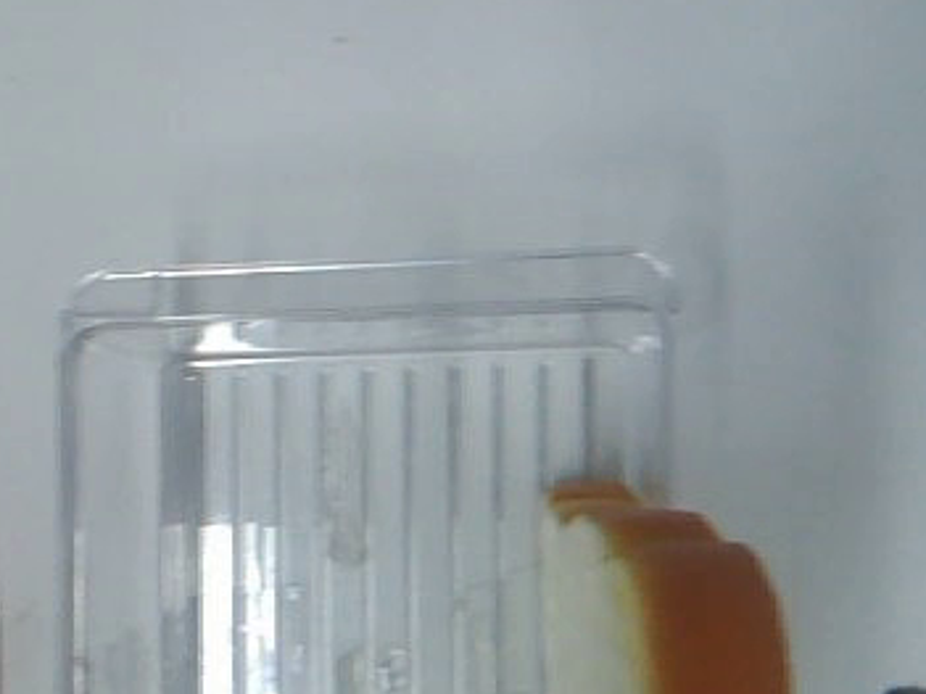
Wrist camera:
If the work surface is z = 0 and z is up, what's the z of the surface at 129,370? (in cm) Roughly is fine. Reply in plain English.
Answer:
Measured up from the work surface, the surface at 129,370 is at 0 cm.
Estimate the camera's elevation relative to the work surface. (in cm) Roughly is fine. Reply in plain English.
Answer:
The camera is 33 cm above the work surface.
